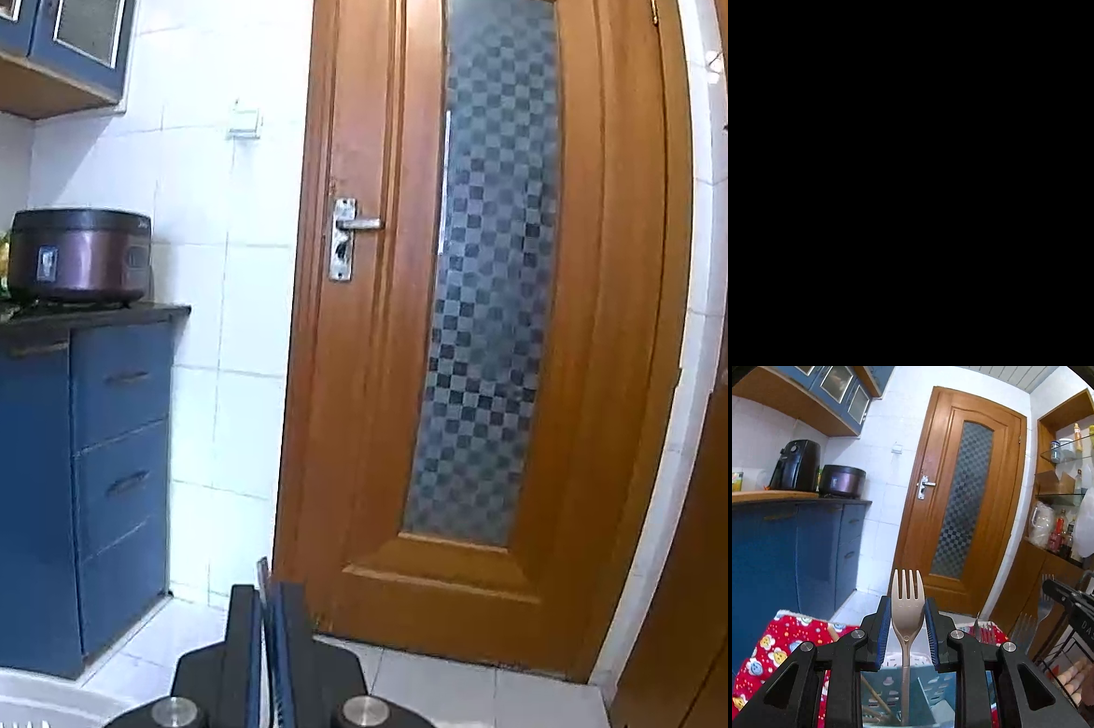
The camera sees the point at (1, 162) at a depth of 1.23 metres.
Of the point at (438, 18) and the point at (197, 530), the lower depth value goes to the point at (438, 18).
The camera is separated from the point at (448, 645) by 1.28 metres.
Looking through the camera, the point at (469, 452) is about 1.24 metres away.
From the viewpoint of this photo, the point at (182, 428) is 1.35 metres away.
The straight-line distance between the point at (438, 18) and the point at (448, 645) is 1.47 metres.
